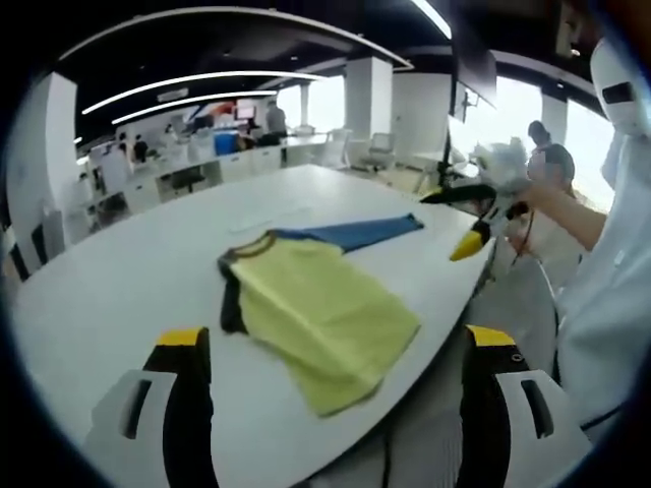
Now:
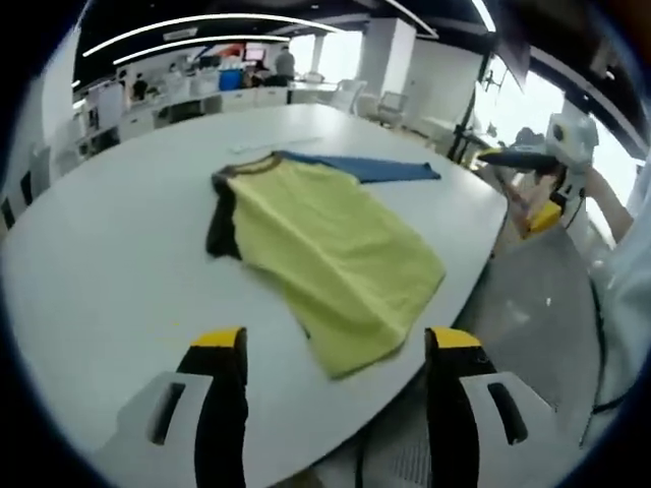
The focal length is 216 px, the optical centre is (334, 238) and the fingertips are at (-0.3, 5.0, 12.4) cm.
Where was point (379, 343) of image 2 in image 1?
[355, 390]
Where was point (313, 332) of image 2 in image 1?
[304, 386]
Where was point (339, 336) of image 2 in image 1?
[323, 387]
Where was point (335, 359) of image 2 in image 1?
[321, 404]
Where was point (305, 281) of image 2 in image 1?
[296, 348]
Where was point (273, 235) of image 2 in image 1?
[270, 313]
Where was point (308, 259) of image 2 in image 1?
[298, 331]
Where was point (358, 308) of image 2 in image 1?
[337, 367]
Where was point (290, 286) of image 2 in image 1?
[285, 353]
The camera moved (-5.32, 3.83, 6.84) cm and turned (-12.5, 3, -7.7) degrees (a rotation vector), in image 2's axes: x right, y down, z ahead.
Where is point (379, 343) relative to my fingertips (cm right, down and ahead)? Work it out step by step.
Same point in image 1: (355, 390)
Lens distortion: too large to triangulate
Depth by eye ~ 19.0 cm
Right of the camera ~ 4.5 cm
Down from the camera ~ 10.2 cm
Offset = (right, down, depth) - fingertips = (4.5, 10.2, 19.0) - (-0.3, 5.0, 12.4) = (4.8, 5.2, 6.6) cm
Between the fingers? no
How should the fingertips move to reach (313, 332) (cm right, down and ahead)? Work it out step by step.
Same point in image 1: (304, 386)
Lens distortion: too large to triangulate
Depth by eye ~ 19.8 cm
Right of the camera ~ -2.0 cm
Down from the camera ~ 9.3 cm
Offset = (right, down, depth) - fingertips = (-2.0, 9.3, 19.8) - (-0.3, 5.0, 12.4) = (-1.7, 4.3, 7.4) cm
Between the fingers? no
